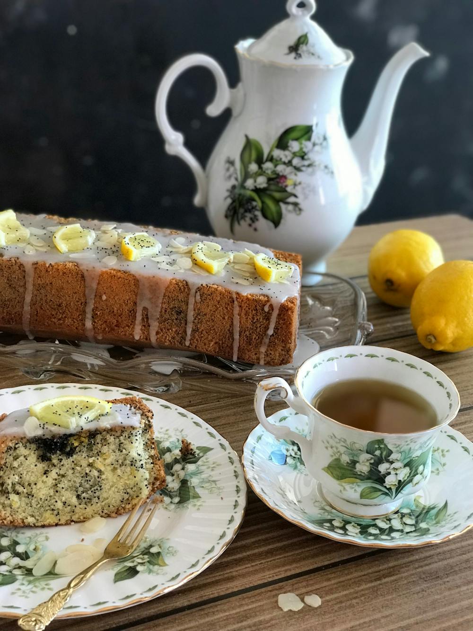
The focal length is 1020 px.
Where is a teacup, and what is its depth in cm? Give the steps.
Position in the image: (359, 450)
Edges: (302, 365), (419, 488)
Apparent span = √((419 - 302)² + (488 - 365)²) = 170 px
Physical span ≈ 9.3 cm
Depth = focal length · physical span / apparent span = 1020 · 9.3 / 170 = 55.8 cm
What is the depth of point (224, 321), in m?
0.706
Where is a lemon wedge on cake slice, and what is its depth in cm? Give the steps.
Position in the image: (69, 411)
Edges: (30, 413), (111, 407)
Apparent span = √((111 - 30)² + (413 - 407)²) = 81 px
Physical span ≈ 4.5 cm
Depth = focal length · physical span / apparent span = 1020 · 4.5 / 81 = 56.7 cm
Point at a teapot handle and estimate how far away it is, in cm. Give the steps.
Position in the image: (211, 110)
Edges: (196, 205), (197, 53)
Apparent span = √((197 - 196)² + (205 - 53)²) = 152 px
Physical span ≈ 12.1 cm
Depth = focal length · physical span / apparent span = 1020 · 12.1 / 152 = 81.2 cm
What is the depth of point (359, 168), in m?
0.835
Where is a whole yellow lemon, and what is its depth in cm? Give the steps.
Position in the image: (402, 265)
Edges: (376, 295), (426, 234)
Apparent span = √((426 - 376)² + (295 - 234)²) = 79 px
Physical span ≈ 6.2 cm
Depth = focal length · physical span / apparent span = 1020 · 6.2 / 79 = 80.1 cm
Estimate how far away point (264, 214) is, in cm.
79.9
